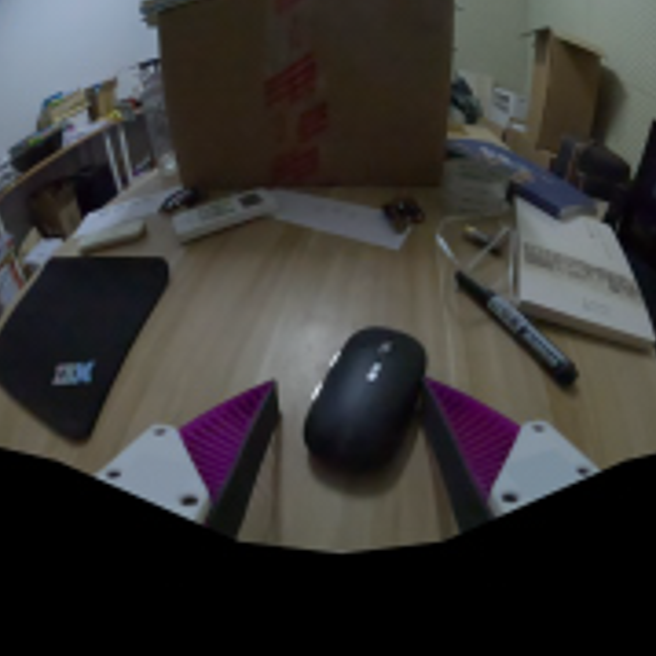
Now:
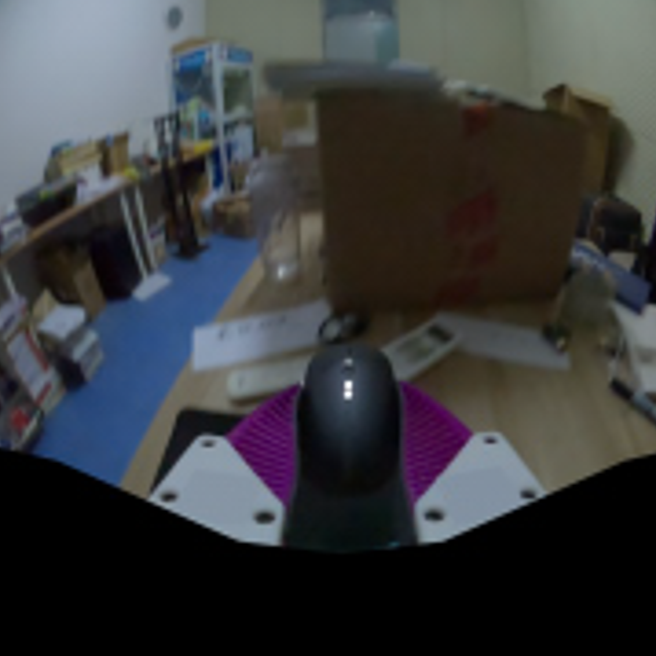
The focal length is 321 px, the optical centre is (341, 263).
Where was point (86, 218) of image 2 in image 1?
[73, 159]
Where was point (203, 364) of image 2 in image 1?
[80, 233]
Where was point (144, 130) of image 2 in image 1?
[132, 76]
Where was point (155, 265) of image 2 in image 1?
hidden
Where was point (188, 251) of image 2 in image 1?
hidden
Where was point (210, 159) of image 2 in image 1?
hidden
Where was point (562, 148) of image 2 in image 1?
[402, 10]
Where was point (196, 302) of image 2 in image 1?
hidden
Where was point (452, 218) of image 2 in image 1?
[270, 88]
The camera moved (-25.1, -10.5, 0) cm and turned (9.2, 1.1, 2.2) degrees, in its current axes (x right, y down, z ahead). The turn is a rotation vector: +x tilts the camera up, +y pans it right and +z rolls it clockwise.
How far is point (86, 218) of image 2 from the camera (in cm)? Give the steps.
Same point in image 1: (73, 159)
Lens distortion: too large to triangulate
Depth by eye: about 177.7 cm
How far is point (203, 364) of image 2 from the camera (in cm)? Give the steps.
Same point in image 1: (80, 233)
Lens distortion: too large to triangulate
Depth by eye: about 38.2 cm
